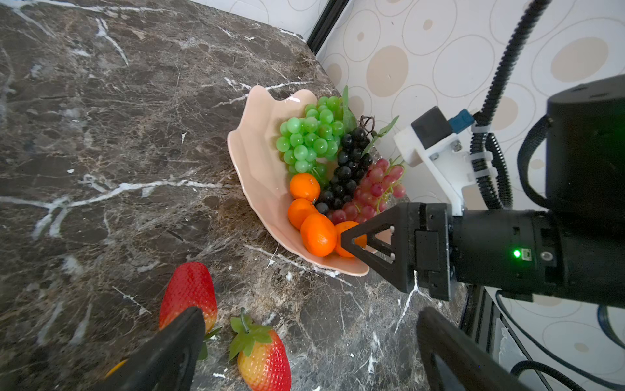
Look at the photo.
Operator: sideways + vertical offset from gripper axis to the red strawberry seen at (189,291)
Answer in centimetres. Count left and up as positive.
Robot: 9.3, -5.2
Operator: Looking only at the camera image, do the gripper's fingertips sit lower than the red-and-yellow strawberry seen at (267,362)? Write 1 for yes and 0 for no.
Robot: 0
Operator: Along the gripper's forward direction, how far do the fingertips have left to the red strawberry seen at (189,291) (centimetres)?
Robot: 6.2
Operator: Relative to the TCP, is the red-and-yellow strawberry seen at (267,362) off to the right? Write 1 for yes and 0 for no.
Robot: 0
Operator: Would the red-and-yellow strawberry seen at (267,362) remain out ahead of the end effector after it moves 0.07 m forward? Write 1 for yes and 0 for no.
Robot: 0
